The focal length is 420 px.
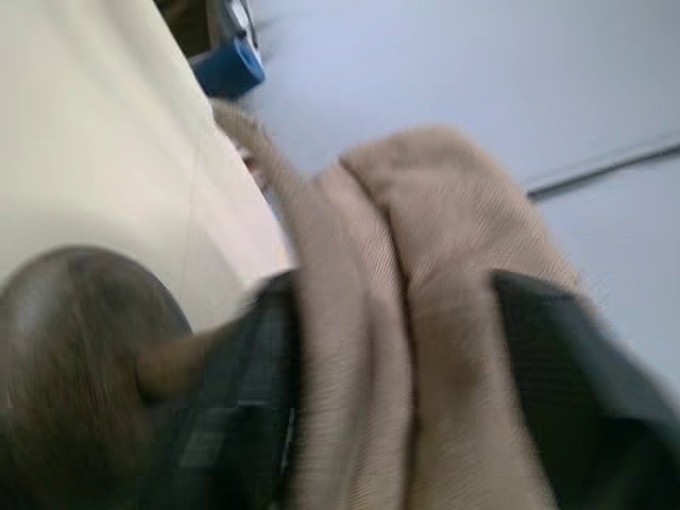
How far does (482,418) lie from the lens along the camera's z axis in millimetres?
96

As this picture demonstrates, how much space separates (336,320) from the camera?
0.08m

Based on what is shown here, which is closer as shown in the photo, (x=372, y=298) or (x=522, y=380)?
(x=522, y=380)

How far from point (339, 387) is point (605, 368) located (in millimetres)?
43

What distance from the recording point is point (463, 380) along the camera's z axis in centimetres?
10.1

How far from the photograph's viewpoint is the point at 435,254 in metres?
0.13

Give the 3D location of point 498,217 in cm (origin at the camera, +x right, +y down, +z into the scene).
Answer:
(5.3, -1.2, 13.6)

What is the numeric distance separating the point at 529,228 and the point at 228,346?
0.340 feet

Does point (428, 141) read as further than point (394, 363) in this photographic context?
Yes

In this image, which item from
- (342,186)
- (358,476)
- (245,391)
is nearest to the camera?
(245,391)

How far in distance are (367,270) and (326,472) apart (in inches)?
2.63

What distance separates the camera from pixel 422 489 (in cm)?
9.7

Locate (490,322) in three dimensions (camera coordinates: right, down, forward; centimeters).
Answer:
(3.8, 1.7, 10.2)

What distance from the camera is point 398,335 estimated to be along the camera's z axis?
0.11 metres

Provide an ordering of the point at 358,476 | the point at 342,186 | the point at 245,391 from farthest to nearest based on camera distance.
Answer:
the point at 342,186 → the point at 358,476 → the point at 245,391

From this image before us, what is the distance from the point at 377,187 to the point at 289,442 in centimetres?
10.6

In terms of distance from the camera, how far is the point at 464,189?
0.15 m

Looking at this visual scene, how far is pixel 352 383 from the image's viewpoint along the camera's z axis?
0.257ft

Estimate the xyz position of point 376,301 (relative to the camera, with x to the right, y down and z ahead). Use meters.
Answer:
(0.012, 0.013, 0.119)

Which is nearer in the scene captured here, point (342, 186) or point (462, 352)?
point (462, 352)

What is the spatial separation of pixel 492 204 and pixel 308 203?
0.241 feet

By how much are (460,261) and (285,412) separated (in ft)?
0.25

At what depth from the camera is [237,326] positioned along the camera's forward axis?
0.241ft
